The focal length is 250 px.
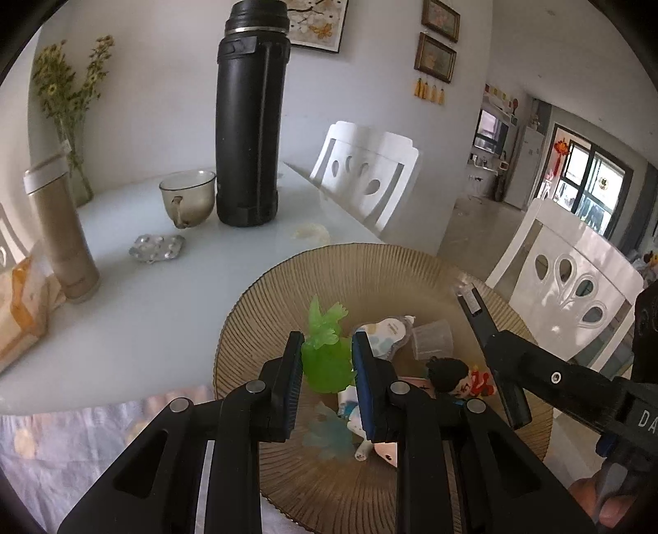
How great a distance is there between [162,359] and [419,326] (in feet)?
0.878

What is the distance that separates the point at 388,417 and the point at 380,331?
17.3cm

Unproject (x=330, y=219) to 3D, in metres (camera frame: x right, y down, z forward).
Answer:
(0.009, -0.107, 0.481)

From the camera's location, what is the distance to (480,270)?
2017mm

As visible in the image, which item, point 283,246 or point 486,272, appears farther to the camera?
point 486,272

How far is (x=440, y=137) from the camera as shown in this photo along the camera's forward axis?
1.058 meters

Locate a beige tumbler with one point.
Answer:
[60,234]

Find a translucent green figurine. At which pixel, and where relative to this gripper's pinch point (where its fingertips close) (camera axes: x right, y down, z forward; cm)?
(327, 357), offset (0.1, 0.3, -2.0)

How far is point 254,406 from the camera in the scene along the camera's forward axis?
71 mm

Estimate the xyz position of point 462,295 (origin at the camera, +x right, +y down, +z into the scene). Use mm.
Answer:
(71, 11, 119)

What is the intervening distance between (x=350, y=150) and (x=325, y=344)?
26.07 inches

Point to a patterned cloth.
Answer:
[82,444]

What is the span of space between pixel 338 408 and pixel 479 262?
96.53 inches

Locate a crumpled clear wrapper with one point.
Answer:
[156,249]

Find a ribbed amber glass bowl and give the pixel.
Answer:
(288, 284)

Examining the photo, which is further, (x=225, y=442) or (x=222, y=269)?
(x=222, y=269)

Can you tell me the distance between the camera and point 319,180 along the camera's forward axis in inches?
30.00

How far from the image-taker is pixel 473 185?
3.494 metres

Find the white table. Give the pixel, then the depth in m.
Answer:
[144,321], 0.231 m

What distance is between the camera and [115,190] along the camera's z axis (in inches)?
21.08

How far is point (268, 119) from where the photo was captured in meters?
0.296

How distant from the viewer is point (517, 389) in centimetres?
8.2

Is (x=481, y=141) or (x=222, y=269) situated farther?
(x=481, y=141)
